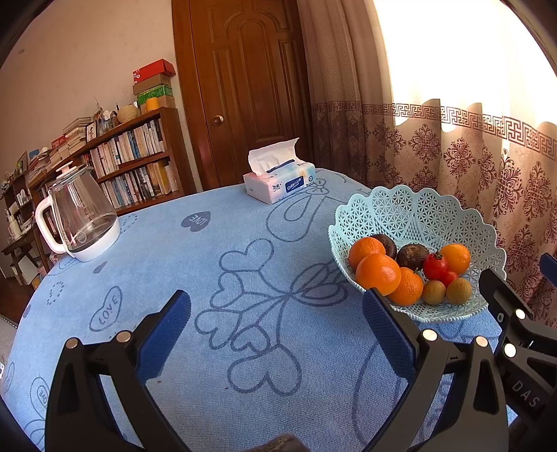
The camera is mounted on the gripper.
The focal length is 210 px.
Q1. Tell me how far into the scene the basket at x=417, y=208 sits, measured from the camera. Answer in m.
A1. approx. 0.260 meters

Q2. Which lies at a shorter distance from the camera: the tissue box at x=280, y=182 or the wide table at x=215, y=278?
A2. the wide table

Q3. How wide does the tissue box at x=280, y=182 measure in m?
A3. approx. 0.129 meters

